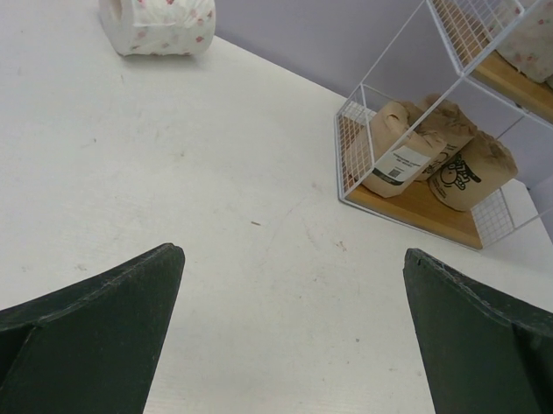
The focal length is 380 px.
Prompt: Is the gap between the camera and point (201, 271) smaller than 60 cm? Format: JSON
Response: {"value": true}

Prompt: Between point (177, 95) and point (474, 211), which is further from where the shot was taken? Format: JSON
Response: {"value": "point (474, 211)"}

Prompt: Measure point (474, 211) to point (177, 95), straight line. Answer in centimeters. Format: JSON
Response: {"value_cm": 57.6}

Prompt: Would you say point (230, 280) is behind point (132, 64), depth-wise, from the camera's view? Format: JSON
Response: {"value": false}

